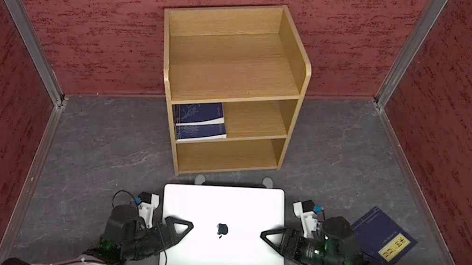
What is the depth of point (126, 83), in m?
1.226
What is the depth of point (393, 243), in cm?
88.8
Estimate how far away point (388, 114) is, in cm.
124.9
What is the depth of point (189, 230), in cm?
82.5
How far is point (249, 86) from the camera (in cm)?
81.1
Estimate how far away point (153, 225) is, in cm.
79.2
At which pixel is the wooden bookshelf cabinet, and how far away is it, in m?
(236, 77), 0.830 m
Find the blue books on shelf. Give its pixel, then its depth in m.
(192, 122), 0.904 m
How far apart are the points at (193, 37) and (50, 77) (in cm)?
56.7
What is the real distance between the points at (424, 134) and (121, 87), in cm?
101.4
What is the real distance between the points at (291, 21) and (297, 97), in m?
0.203
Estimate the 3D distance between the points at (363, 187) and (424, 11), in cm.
54.2
